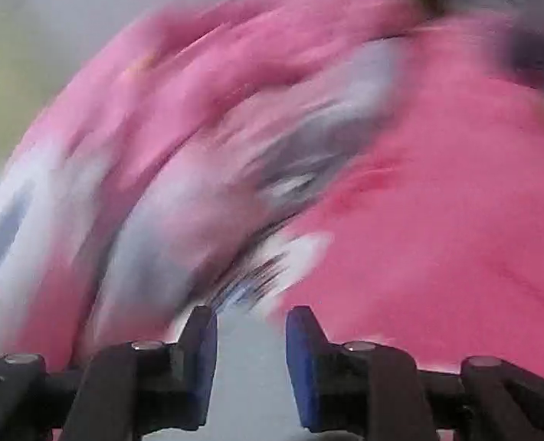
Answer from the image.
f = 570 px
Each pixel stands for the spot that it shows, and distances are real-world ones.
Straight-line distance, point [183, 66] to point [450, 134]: 0.559 m.
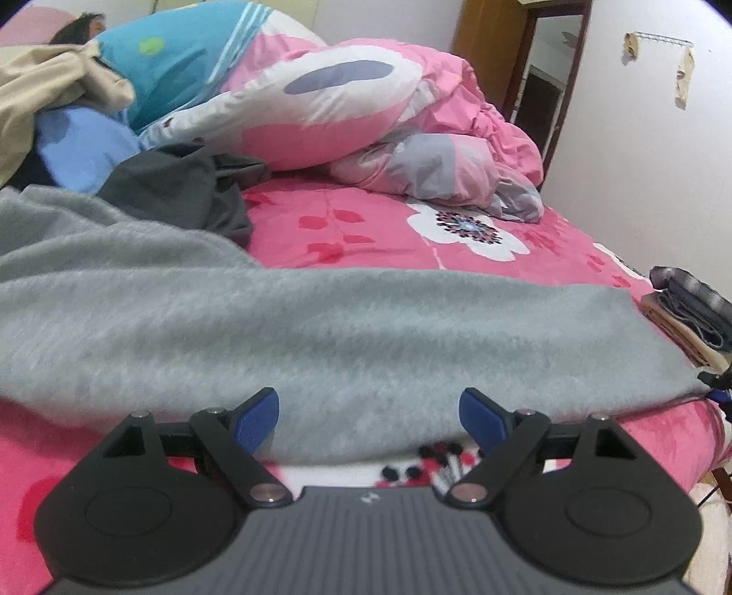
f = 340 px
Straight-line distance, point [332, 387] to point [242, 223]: 0.235 m.
